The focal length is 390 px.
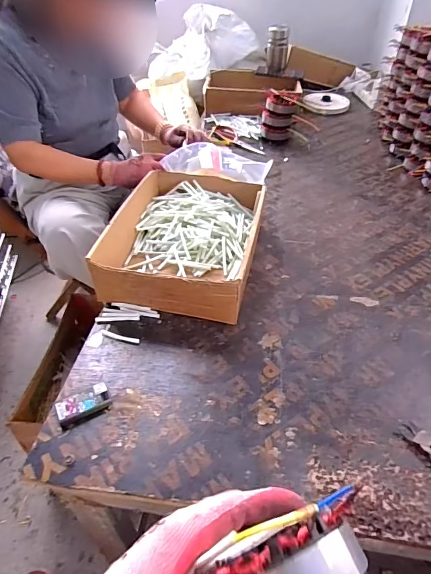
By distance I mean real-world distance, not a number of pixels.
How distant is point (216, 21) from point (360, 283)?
1.203 meters

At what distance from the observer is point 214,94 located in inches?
47.43

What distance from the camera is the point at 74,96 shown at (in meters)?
0.969

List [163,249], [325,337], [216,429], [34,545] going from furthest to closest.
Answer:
[34,545], [163,249], [325,337], [216,429]

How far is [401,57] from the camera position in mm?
1040

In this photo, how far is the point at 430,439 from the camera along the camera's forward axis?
0.473 meters

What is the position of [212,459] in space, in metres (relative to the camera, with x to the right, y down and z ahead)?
(-0.003, 0.203, 0.461)

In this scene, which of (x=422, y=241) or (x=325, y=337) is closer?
(x=325, y=337)

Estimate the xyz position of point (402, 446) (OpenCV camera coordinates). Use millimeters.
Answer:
(229, 195, 479)

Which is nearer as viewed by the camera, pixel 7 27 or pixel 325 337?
pixel 325 337

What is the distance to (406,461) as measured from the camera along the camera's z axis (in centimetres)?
46.6

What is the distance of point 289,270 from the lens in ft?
2.366

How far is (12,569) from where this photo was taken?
0.866m

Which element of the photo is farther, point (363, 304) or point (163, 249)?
point (163, 249)

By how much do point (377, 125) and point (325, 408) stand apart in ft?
3.244

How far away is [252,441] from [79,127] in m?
0.896

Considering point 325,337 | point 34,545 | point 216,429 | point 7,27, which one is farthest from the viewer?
point 34,545

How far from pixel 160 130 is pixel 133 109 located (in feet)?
0.308

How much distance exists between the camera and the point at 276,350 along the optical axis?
58.3 centimetres

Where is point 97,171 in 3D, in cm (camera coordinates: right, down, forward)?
(-26.9, -26.3, 89.2)

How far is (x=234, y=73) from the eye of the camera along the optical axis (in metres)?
1.372

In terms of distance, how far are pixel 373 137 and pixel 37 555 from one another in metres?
1.391

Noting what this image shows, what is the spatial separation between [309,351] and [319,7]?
183.4cm
